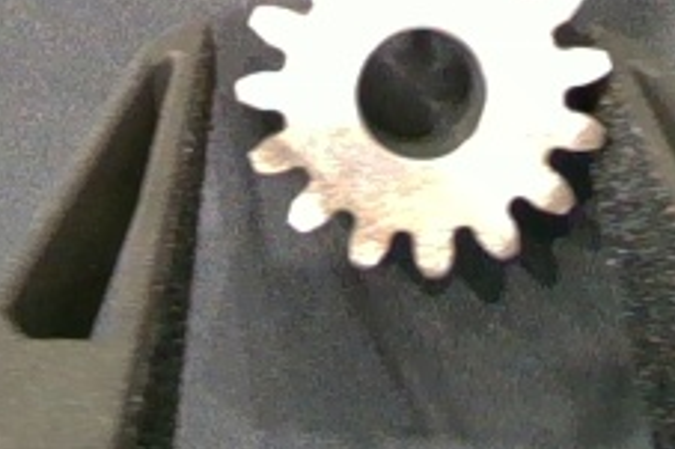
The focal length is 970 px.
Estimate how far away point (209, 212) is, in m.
0.136
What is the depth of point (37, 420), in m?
0.069
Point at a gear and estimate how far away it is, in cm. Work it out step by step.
Pixel: (426, 185)
Edge pixels: (249, 76), (563, 102)
Apparent size = sqrt((563 - 249)**2 + (102 - 76)**2) = 315 px
Real size ~ 3.7 cm
Distance = focal length * real size / apparent size = 970 * 3.7 / 315 = 11.4 cm
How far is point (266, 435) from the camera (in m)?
0.138
